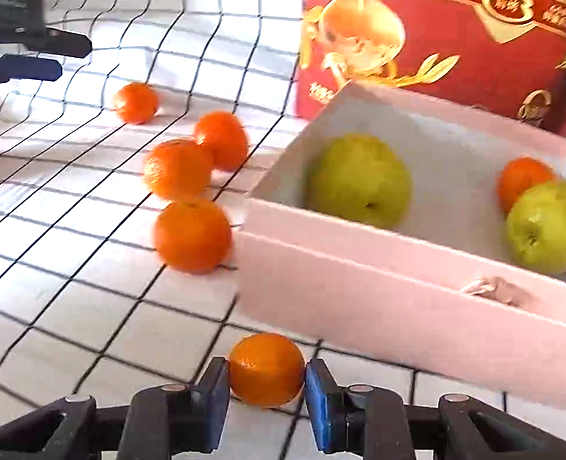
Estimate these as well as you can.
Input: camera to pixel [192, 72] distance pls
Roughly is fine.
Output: 42 centimeters
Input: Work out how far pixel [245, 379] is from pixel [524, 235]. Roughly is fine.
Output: 20 centimeters
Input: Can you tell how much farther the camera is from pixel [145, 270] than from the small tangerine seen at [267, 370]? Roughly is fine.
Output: 11 centimeters
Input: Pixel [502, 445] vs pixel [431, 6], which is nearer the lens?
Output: pixel [502, 445]
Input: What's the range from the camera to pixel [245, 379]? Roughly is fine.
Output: 13 centimeters
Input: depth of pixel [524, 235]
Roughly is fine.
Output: 24 centimeters
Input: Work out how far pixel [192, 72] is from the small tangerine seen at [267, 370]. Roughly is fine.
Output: 37 centimeters
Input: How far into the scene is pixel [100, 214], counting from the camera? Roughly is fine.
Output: 28 centimeters
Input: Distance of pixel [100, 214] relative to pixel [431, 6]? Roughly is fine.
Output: 28 centimeters
